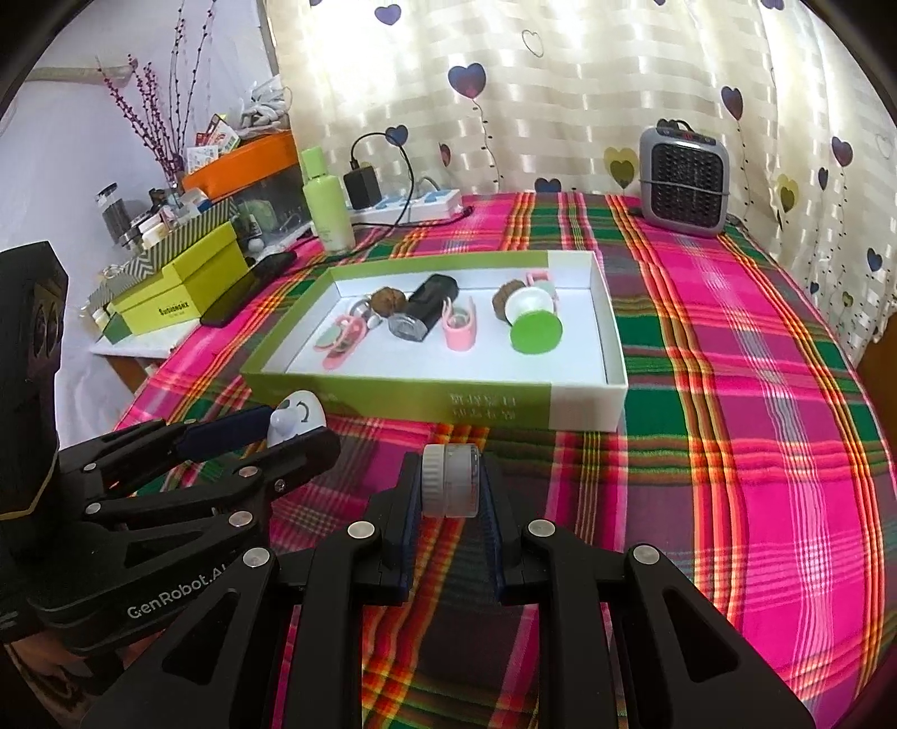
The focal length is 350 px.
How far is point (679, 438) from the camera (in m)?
0.155
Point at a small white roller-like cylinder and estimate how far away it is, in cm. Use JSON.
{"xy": [449, 469], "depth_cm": 11.1}
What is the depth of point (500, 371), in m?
0.218
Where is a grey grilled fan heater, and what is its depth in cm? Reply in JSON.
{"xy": [683, 163], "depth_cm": 27.0}
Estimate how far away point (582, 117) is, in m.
0.413
